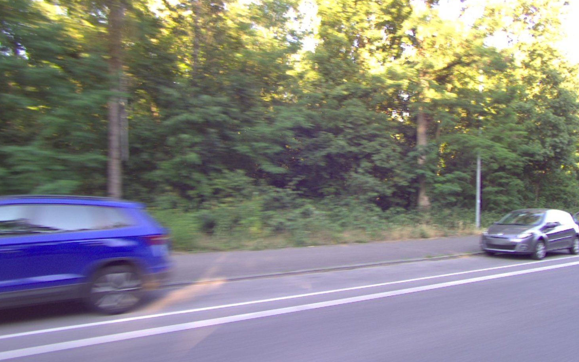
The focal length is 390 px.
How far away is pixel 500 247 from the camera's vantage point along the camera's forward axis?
37.6 ft

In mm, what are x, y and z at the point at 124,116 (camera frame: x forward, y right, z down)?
(13431, -5563, -2076)

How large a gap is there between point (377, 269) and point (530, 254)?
224 inches

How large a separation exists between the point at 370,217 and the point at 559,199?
21.2m

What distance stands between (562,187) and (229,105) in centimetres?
2487

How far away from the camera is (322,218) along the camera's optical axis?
13711 millimetres

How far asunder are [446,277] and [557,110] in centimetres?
2256

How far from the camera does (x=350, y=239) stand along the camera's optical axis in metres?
14.0

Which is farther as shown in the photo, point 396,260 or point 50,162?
point 50,162

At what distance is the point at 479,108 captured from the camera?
18.3 m

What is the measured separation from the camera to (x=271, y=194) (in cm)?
1541

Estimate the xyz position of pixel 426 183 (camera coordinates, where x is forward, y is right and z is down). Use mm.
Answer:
(18746, 6677, 139)

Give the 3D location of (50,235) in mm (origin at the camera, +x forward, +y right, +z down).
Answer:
(5183, -3110, 679)

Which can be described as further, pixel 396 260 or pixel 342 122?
pixel 342 122

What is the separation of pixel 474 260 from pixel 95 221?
9.03 metres

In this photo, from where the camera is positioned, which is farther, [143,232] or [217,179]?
[217,179]

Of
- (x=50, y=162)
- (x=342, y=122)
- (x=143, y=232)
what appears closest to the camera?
(x=143, y=232)

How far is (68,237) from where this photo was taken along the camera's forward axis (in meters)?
5.22

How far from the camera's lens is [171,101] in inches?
657

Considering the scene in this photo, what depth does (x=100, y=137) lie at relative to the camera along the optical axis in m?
14.0

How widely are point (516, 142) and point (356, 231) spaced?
1397 centimetres

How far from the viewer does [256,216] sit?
13.2m

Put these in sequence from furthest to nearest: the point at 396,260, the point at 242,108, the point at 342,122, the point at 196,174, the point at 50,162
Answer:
the point at 342,122
the point at 242,108
the point at 196,174
the point at 50,162
the point at 396,260
